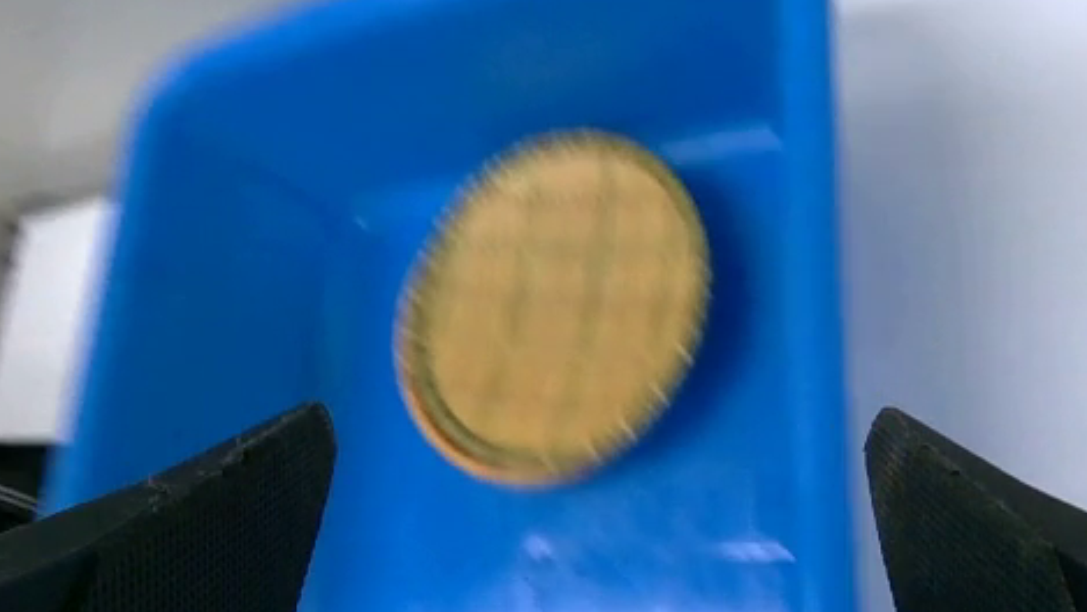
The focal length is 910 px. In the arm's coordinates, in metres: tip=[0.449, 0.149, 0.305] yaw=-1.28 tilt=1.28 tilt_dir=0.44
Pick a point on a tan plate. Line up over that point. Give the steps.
Tan plate: pixel (557, 293)
Where the gripper would land: (824, 535)
Error right in the picture ≈ -0.164 m
Error up in the picture ≈ 0.149 m
Picture right, in the arm's axes = (cos(yaw), sin(yaw)) = (cos(-1.28), sin(-1.28)) = (0.287, -0.958)
Picture up, in the arm's axes = (-sin(yaw), cos(yaw)) = (0.958, 0.287)
Move = error right · picture right + error up · picture up = -0.164 · (0.287, -0.958) + 0.149 · (0.958, 0.287) = (0.096, 0.200) m
New position = tip + move = (0.449, 0.149) + (0.096, 0.200) = (0.545, 0.349) m
Distance to move = √(0.096² + 0.200²) = 0.222 m
Lined up to begin with (within 0.02 m)? 0.222 ≥ 0.02, so no
